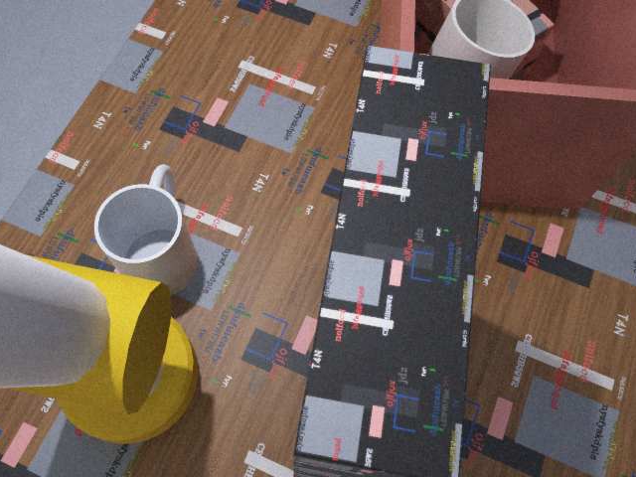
### Tell me the distance from the viewpoint to the surface at <20, 83>.
About 137.0 centimetres

### Measure how far the mug at <147, 232> and the surface at <607, 119> are from each other.
About 39.7 centimetres

### Please tell me the depth of the mug at <147, 232> as seen from the camera.
About 57.0 centimetres

